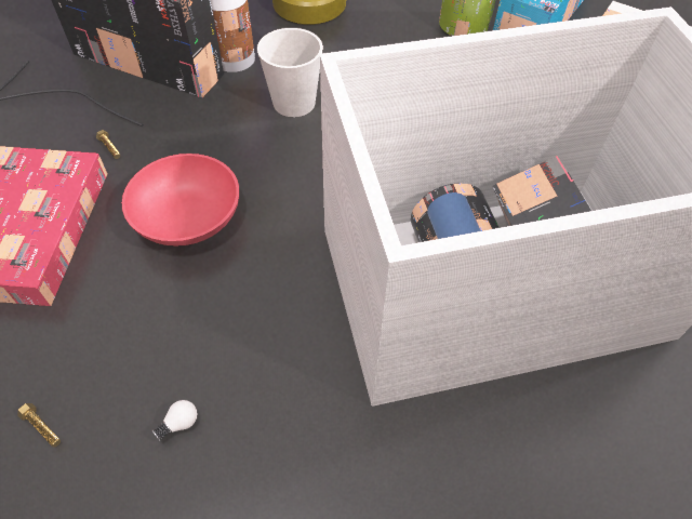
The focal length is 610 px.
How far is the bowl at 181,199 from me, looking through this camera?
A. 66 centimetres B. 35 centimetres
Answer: A
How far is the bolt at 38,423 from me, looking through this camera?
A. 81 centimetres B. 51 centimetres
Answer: B
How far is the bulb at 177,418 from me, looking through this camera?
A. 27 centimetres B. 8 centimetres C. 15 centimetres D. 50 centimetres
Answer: D
